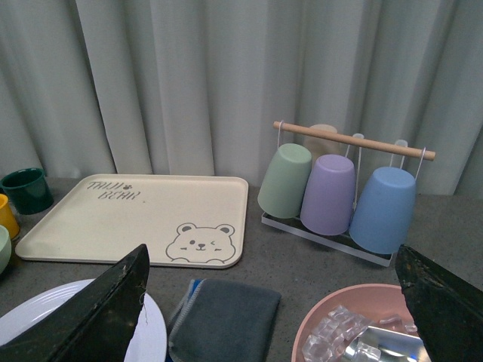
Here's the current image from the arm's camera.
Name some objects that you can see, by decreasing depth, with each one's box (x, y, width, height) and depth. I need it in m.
dark green cup: [0, 168, 54, 47]; 0.586 m
cream bear tray: [16, 174, 232, 94]; 0.571 m
yellow cup: [0, 194, 20, 46]; 0.530 m
cup drying rack: [261, 121, 175, 146]; 0.492 m
light green cup: [257, 143, 55, 76]; 0.468 m
light green cup: [0, 225, 11, 48]; 0.460 m
purple cup: [300, 155, 55, 80]; 0.424 m
blue cup: [349, 167, 67, 87]; 0.399 m
dark gray cloth: [168, 279, 113, 83]; 0.373 m
white plate: [0, 279, 167, 83]; 0.342 m
pink bowl: [291, 284, 123, 78]; 0.320 m

